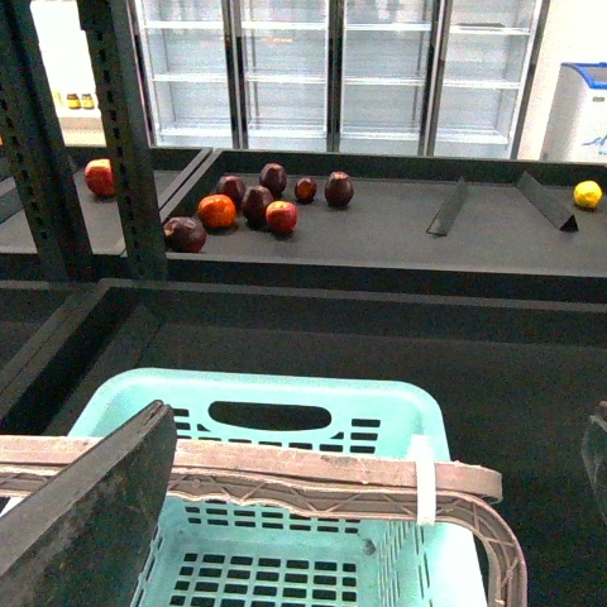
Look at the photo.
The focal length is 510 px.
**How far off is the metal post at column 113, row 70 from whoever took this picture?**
659 mm.

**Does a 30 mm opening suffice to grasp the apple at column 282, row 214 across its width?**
No.

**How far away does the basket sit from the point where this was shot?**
494 mm.

